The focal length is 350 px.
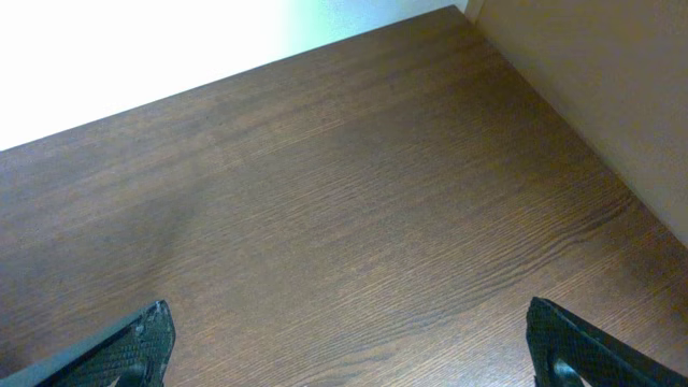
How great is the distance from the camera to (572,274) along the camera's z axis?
38.6cm

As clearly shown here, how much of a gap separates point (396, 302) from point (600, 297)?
0.224m

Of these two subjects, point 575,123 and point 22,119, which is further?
point 575,123

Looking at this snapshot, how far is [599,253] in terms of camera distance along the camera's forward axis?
39.8cm

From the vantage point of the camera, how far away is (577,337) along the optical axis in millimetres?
72

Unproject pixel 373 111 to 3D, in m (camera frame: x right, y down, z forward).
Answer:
(0.045, -0.112, 0.480)

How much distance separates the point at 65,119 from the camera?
439 millimetres

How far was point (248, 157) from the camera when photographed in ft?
1.446

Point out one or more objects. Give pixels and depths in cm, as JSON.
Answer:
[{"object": "pale wall", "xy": [602, 86], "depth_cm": 43.7}]

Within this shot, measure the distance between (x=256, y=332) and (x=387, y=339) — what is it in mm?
132

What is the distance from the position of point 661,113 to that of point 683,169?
0.067 metres

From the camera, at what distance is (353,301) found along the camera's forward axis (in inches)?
14.40

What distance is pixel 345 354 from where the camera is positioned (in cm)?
34.3

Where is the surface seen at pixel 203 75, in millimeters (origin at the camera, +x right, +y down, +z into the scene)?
(-190, -162, 481)

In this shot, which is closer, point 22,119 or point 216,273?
point 216,273

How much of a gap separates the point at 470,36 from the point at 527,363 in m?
0.473

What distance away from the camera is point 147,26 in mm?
391

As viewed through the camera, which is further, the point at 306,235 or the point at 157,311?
the point at 306,235
